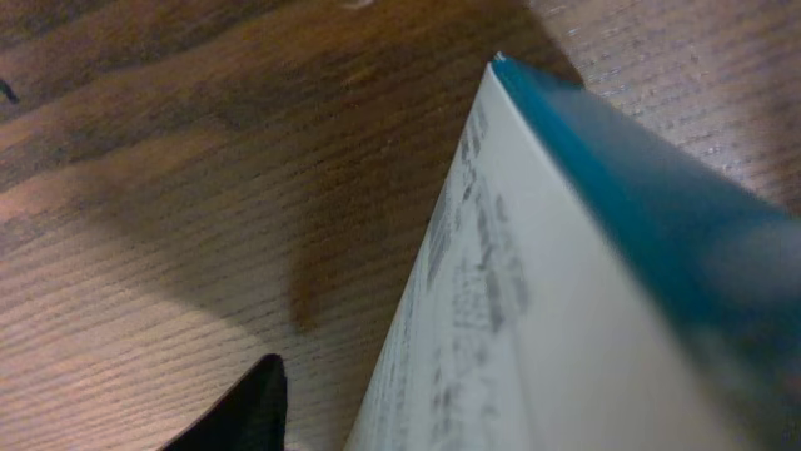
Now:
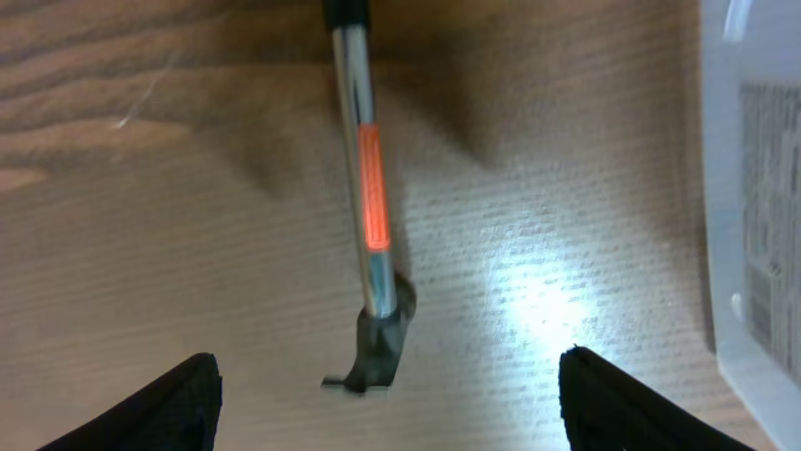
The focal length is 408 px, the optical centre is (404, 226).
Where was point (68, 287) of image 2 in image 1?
[267, 315]
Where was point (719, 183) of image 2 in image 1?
out of view
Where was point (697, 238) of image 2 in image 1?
out of view
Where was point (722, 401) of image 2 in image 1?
out of view
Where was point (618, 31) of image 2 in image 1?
out of view
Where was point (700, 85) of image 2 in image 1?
out of view
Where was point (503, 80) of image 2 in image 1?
out of view
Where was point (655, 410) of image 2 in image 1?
on the gripper
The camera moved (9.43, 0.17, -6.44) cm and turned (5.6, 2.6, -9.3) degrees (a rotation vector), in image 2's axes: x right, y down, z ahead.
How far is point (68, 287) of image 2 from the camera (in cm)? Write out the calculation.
In image 1: (267, 315)
Lens distortion: small
Without the rotation = (267, 315) rotated by (-5.6, -2.6, 9.3) degrees = (226, 333)
Parallax in x = 226 - 68 = 158 px
Pixels from centre = 226 - 404 = -178 px
Depth = (focal length * move right - pixels from centre * move ahead) / parallax = (408 * 9.43 - (-178) * (-6.44)) / 158 = (3847.44 - 1146.32) / 158 = 2701.12 / 158 = 17.1 cm
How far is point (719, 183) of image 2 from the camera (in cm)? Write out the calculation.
In image 1: out of view, so can't triangulate
Estimated depth ~ 13.5 cm
